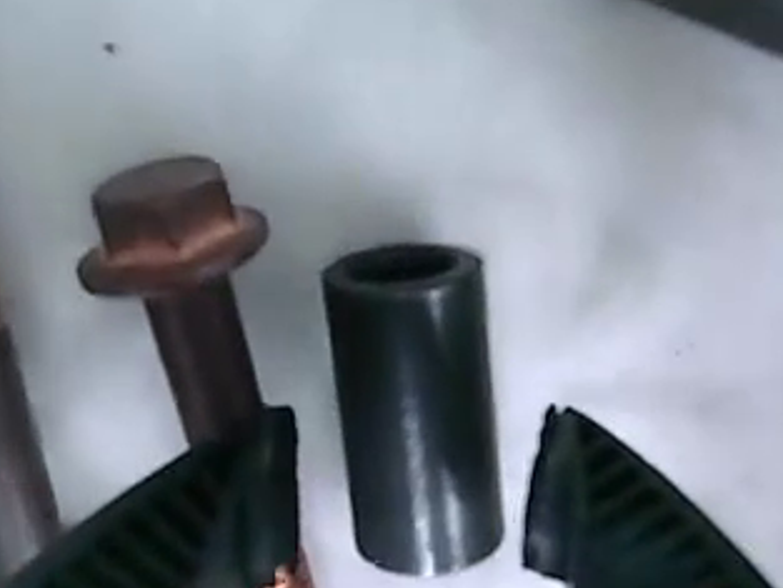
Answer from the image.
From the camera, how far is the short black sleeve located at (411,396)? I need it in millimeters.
Roughly 120 mm.
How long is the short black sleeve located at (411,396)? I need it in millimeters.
Maybe 37 mm.
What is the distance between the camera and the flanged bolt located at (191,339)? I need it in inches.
Around 4.8 in.
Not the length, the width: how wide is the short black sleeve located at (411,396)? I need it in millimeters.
Something like 17 mm.
